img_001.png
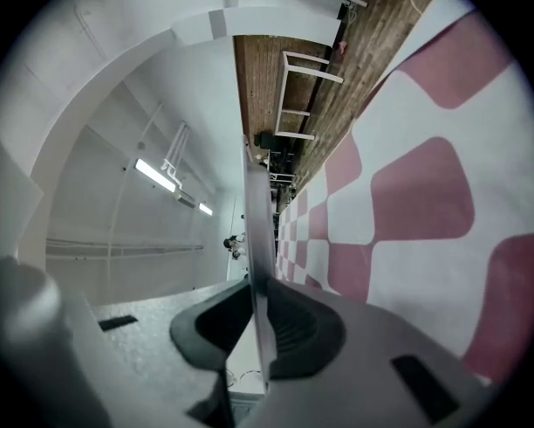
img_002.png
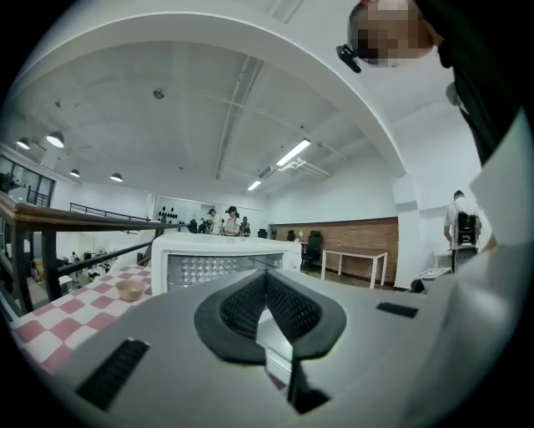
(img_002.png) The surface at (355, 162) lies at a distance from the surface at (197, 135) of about 444 cm.
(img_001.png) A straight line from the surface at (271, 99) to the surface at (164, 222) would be 397 cm long.
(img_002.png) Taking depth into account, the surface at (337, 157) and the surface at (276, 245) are 381 cm apart.
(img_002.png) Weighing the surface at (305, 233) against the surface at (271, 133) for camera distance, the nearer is the surface at (271, 133).
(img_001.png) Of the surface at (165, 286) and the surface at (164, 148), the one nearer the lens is the surface at (164, 148).
